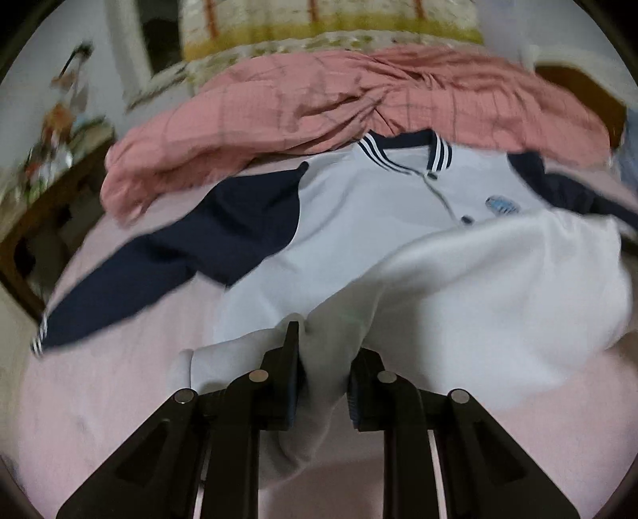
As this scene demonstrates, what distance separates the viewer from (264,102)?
0.385 metres

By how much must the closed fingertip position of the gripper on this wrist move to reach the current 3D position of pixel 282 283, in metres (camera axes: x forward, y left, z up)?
(0.095, 0.032, 0.019)

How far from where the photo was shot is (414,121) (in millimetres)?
443

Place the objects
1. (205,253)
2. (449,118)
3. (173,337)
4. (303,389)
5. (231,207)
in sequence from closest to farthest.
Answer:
(303,389), (173,337), (205,253), (231,207), (449,118)

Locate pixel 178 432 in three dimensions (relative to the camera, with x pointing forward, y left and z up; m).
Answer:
(0.046, 0.037, -0.044)

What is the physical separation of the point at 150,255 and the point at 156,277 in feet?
0.172

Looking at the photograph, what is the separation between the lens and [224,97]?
0.359 metres

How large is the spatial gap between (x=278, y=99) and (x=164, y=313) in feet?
1.383

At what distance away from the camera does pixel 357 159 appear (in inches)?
14.86

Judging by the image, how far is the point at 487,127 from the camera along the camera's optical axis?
392 mm

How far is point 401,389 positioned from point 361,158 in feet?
1.253

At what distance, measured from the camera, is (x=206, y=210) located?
329 millimetres

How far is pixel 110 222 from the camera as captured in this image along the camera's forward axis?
1.509ft

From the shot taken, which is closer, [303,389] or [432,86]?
[303,389]

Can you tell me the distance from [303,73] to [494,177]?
1.490 feet

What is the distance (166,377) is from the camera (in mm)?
180

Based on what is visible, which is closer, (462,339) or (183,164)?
(462,339)

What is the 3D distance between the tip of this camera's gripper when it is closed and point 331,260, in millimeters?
128

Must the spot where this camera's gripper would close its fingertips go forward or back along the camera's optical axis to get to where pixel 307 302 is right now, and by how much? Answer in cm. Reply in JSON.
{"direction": "forward", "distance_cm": 8.7}

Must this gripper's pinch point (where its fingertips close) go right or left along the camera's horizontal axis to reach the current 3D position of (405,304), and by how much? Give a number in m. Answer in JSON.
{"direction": "right", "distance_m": 0.059}

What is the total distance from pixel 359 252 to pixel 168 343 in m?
0.220

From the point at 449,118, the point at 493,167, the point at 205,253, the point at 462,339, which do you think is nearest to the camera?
the point at 462,339

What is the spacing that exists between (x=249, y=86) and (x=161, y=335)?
46.3cm

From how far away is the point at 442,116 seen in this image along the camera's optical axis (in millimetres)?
413

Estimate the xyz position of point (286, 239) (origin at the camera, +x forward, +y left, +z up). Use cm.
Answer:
(28.5, 3.6, 3.2)

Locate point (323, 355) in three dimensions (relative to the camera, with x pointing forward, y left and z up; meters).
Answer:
(0.091, -0.003, -0.035)

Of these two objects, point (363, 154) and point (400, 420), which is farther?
point (363, 154)
